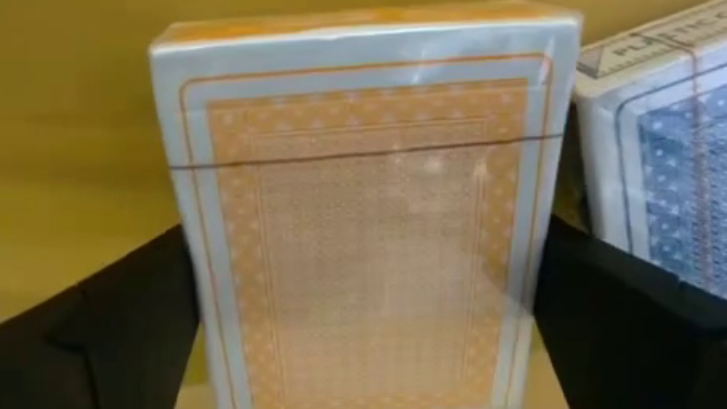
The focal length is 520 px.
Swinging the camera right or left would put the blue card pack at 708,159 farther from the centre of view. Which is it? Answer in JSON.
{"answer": "left"}
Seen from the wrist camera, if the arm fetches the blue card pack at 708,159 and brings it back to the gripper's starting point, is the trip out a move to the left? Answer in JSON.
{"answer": "no"}
